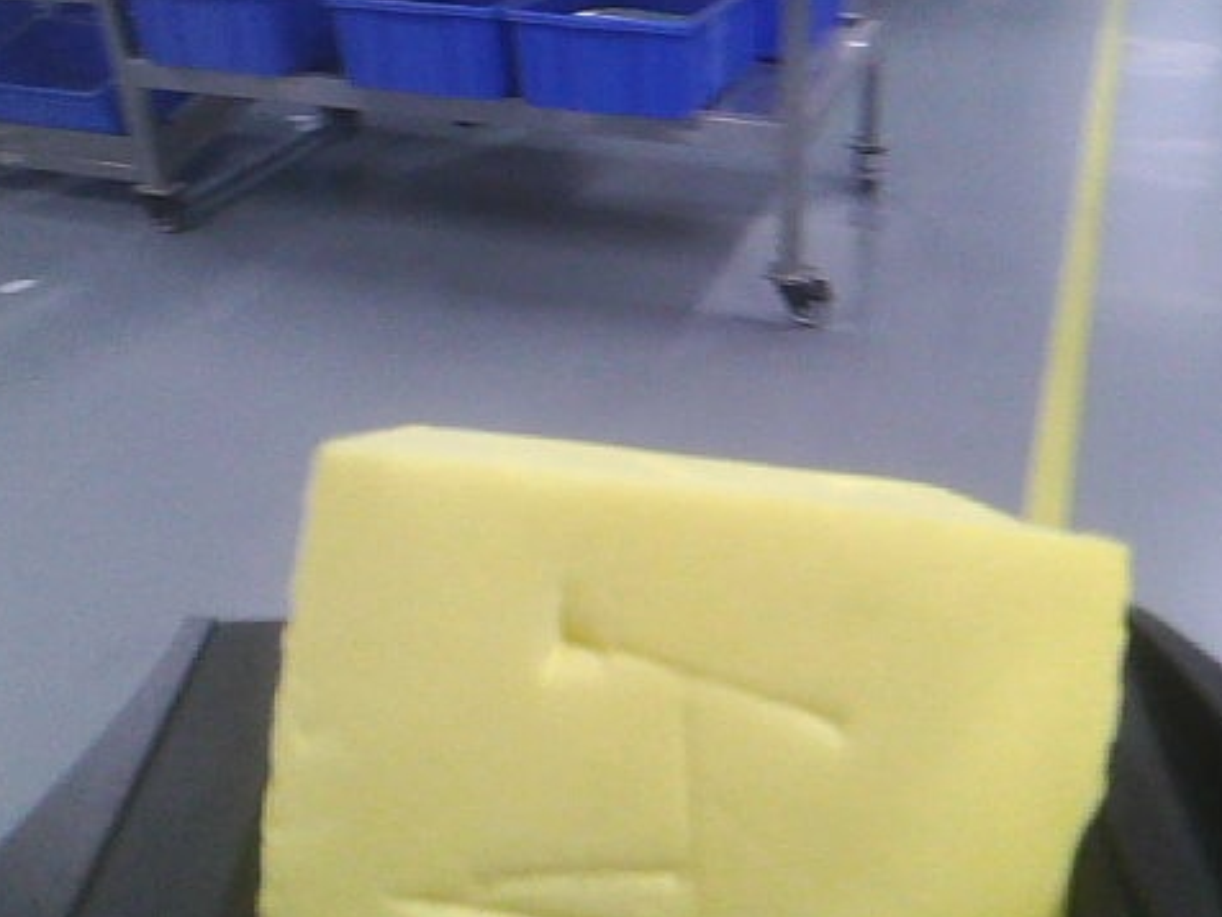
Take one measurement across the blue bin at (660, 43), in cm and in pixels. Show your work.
Actual size ≈ 46.1 cm
Edge pixels: (513, 39), (752, 46)
Size in pixels = √((752 − 513)² + (46 − 39)²) = 239 px
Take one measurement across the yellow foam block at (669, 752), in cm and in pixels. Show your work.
Actual size ≈ 5.5 cm
Edge pixels: (279, 713), (1096, 796)
Size in pixels = √((1096 − 279)² + (796 − 713)²) = 821 px
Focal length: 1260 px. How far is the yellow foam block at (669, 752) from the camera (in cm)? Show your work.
Distance from the camera = focal length × actual size ÷ size in pixels = 1260 × 5.5 ÷ 821 = 8.4 cm
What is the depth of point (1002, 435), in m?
2.01
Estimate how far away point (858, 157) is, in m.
2.93
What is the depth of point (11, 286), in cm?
254.6
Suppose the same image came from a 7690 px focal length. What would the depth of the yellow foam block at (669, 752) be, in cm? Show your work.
Distance from the camera = focal length × actual size ÷ size in pixels = 7690 × 5.5 ÷ 821 = 51.5 cm
